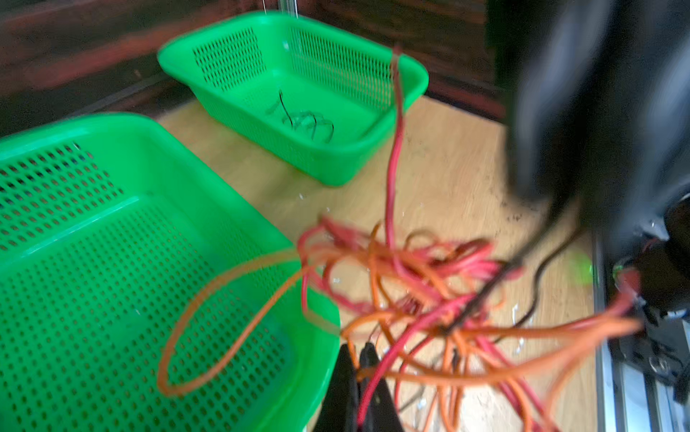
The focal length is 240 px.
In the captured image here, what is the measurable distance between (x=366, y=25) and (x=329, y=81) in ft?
0.560

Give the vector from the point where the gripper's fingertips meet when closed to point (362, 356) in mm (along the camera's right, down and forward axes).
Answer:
(3, -5, -9)

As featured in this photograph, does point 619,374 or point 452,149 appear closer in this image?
point 619,374

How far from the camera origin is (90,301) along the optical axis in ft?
0.784

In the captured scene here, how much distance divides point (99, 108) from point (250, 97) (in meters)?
0.222

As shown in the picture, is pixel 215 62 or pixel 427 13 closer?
pixel 215 62

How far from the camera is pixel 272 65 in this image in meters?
0.503

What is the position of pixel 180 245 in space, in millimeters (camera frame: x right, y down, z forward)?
(-202, 29, 281)

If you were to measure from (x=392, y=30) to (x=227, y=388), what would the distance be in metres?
0.627

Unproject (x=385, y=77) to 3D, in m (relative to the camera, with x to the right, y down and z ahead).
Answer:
(0.056, -0.232, 0.423)

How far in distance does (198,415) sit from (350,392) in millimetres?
209

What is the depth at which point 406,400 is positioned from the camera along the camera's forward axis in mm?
222

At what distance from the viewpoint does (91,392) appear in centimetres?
20.1

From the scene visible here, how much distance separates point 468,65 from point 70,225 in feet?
2.176

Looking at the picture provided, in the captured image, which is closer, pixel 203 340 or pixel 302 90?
pixel 203 340

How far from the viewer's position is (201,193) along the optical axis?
0.233m

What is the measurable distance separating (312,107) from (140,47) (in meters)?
0.278

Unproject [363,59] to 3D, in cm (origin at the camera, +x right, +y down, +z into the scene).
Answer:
(1.8, -26.3, 42.8)

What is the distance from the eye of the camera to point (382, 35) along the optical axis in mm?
531

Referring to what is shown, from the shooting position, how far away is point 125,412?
0.647 ft

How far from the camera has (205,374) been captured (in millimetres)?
210

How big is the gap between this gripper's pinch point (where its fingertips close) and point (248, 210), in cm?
15.3

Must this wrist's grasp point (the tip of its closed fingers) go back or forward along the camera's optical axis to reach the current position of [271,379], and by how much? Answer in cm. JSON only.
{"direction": "forward", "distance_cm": 12.2}

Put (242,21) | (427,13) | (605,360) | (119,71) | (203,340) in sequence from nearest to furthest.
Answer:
(203,340) < (605,360) < (119,71) < (242,21) < (427,13)

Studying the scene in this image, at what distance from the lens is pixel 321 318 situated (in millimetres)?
171

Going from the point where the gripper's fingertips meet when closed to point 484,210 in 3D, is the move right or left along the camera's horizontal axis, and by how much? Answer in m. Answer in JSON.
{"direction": "right", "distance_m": 0.194}

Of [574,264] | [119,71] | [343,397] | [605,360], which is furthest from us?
[119,71]
